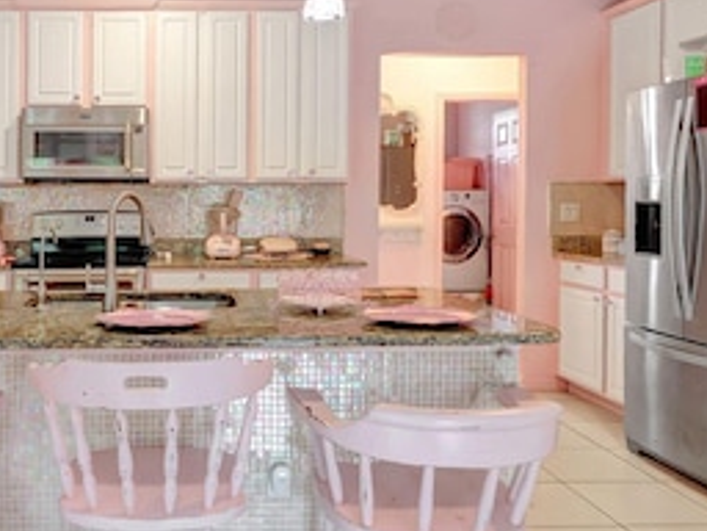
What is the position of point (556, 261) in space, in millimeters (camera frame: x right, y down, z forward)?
(1205, -40, 5314)

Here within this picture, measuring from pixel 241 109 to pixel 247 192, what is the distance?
1.88ft

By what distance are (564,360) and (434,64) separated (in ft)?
9.50

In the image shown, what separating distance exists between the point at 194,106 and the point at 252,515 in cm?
286

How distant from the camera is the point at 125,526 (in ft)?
5.42

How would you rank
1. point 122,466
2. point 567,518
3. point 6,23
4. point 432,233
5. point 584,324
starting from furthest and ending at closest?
point 432,233 > point 584,324 > point 6,23 > point 567,518 > point 122,466

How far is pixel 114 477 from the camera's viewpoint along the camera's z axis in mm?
1883

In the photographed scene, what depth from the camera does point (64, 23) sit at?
430 cm

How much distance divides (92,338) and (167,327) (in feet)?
0.67

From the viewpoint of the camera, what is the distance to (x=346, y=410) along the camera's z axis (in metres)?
2.34

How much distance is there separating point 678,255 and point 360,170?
1.93m

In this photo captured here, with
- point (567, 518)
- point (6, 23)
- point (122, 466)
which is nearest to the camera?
point (122, 466)

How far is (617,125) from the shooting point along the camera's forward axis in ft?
16.7

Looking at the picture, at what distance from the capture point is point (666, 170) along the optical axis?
3.77 metres

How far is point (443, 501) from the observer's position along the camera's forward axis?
1.96m

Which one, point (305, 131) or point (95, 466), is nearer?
point (95, 466)

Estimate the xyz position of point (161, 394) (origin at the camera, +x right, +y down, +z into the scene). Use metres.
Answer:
(-0.41, 0.27, 1.62)

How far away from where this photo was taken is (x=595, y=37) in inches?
210

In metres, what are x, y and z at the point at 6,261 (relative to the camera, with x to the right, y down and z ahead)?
(-2.01, -0.02, 4.26)

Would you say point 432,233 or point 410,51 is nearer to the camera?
point 410,51

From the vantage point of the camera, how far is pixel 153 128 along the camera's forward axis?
4.49 m

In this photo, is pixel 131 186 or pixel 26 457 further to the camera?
pixel 131 186

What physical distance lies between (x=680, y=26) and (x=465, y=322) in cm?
299
